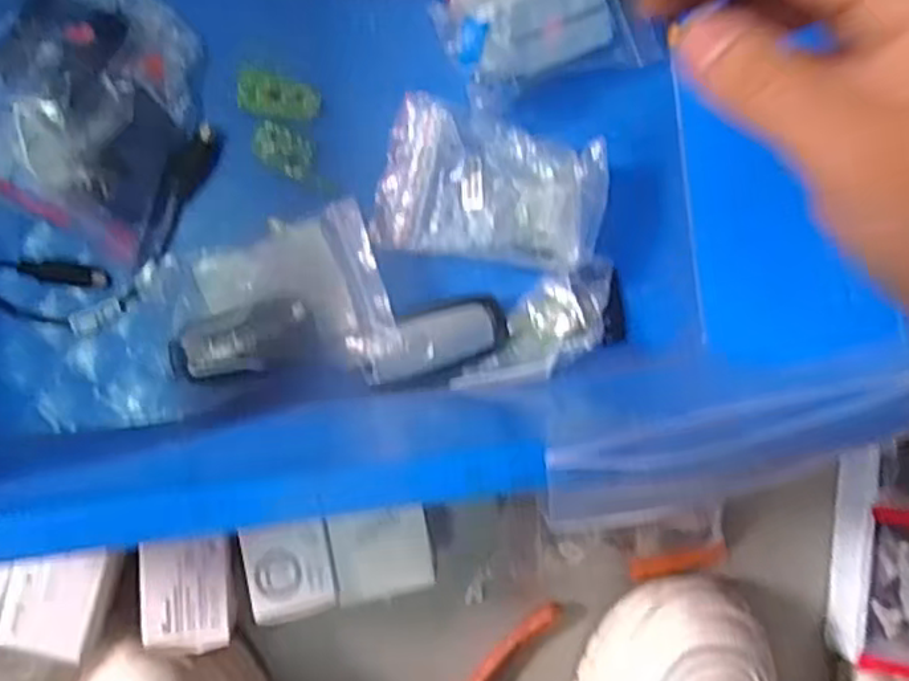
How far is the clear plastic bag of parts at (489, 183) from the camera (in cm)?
42.3
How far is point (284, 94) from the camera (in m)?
0.421
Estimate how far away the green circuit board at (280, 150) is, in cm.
42.0
